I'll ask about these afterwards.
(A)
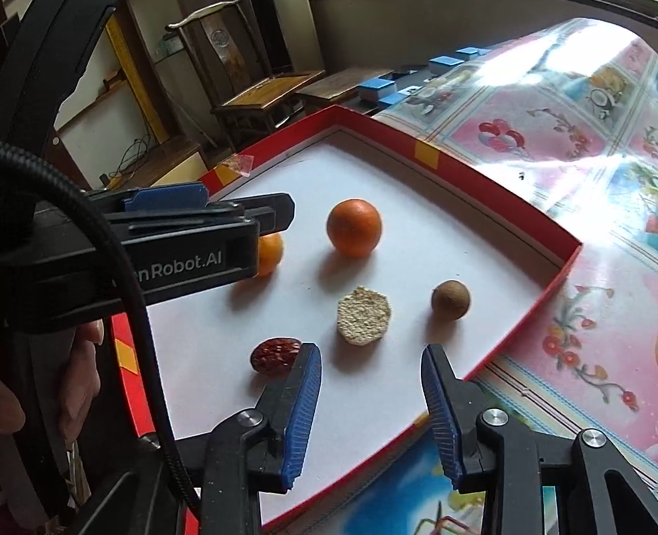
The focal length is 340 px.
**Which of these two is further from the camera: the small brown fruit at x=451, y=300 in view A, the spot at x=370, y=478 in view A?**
small brown fruit at x=451, y=300 in view A

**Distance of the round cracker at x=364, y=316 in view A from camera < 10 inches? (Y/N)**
Y

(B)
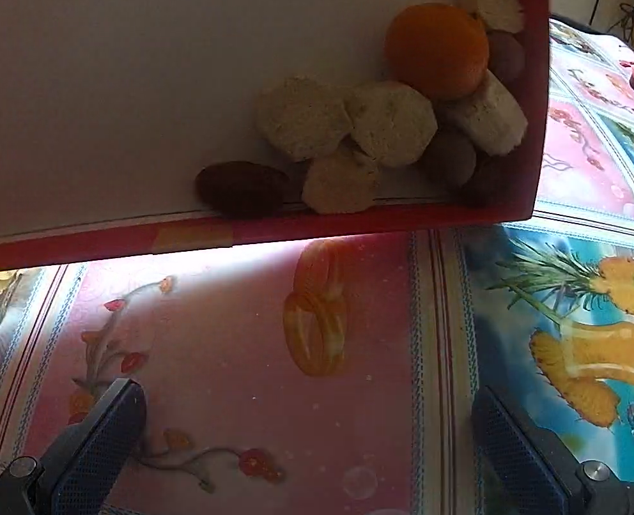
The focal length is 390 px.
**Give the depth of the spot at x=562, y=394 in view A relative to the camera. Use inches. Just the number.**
5.2

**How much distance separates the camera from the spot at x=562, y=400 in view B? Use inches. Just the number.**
4.3

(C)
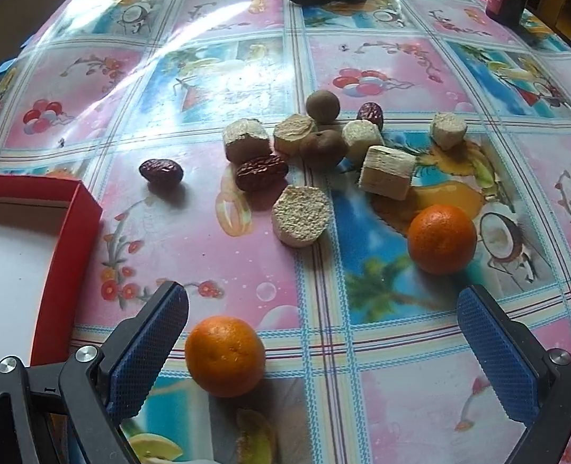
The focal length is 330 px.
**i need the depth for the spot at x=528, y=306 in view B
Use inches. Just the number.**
5.2

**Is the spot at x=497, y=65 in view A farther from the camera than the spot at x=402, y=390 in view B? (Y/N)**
Y

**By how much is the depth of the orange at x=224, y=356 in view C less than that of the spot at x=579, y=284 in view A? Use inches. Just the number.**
2.1

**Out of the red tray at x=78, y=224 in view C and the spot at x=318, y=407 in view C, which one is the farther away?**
red tray at x=78, y=224 in view C

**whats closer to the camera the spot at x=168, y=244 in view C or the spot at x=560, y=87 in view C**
spot at x=168, y=244 in view C

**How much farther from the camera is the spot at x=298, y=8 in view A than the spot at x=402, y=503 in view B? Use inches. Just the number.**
51.8

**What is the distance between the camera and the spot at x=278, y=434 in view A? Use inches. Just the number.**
2.9

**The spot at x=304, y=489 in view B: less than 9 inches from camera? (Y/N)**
Y

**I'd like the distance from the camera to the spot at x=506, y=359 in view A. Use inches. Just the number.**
6.1

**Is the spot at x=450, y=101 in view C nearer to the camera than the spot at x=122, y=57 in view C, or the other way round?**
spot at x=450, y=101 in view C

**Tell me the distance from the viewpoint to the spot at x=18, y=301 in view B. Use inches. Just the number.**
5.1

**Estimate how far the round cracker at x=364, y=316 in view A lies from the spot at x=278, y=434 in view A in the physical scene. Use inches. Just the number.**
4.0

